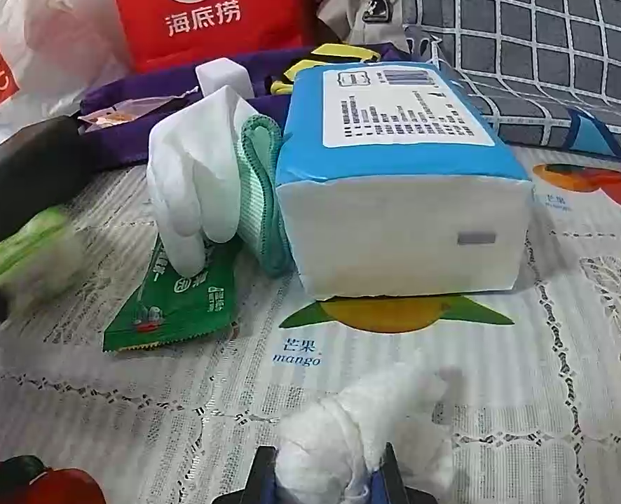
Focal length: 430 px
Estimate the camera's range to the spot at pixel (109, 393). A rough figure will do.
Roughly 15 centimeters.
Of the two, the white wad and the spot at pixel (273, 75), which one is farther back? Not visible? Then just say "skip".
The spot at pixel (273, 75).
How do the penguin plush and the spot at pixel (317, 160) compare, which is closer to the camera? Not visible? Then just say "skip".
skip
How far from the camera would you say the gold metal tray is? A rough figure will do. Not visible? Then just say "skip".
skip
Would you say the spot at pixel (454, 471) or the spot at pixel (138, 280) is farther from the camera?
The spot at pixel (138, 280).
